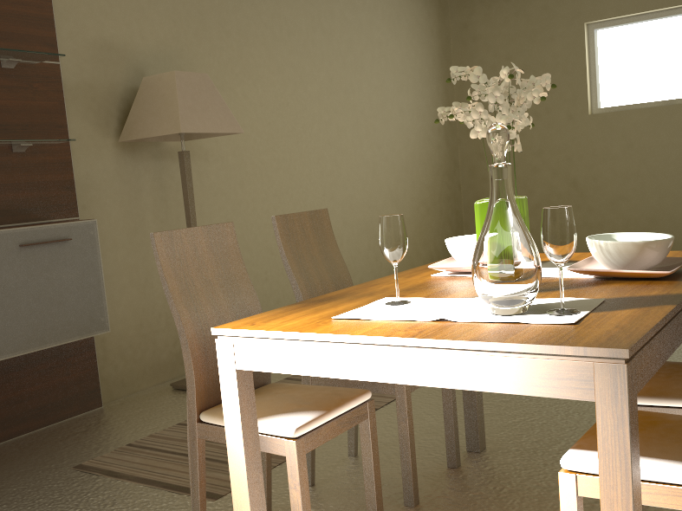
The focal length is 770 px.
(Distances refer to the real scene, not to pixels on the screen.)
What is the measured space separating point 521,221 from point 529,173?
6.16 m

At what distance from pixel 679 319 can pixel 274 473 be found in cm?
180

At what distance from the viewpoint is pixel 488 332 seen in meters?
1.57

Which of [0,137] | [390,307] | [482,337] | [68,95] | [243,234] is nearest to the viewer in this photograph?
[482,337]

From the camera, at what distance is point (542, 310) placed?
1.73 metres

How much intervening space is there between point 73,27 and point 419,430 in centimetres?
279

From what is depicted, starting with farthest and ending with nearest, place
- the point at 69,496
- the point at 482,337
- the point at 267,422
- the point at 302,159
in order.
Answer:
the point at 302,159 > the point at 69,496 > the point at 267,422 > the point at 482,337

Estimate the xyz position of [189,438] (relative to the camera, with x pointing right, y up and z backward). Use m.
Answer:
(-0.46, -0.56, -2.33)

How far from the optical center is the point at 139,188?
451 cm

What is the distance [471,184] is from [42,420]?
5.23 meters

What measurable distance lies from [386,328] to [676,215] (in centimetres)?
600

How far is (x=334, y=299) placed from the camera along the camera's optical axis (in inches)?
86.2

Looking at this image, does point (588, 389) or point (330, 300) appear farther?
point (330, 300)

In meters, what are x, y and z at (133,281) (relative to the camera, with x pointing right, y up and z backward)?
(-1.20, -0.15, -4.46)

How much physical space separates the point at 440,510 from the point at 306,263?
99 cm

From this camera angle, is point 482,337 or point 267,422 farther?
point 267,422

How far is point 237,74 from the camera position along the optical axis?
5.22 meters

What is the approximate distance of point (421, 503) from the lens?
8.61 feet

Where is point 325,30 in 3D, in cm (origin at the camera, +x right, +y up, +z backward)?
(-12, 177, -608)

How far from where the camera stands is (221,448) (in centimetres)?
337

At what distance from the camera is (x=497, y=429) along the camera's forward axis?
330 centimetres

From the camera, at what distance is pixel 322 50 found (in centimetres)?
605

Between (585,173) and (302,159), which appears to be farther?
(585,173)
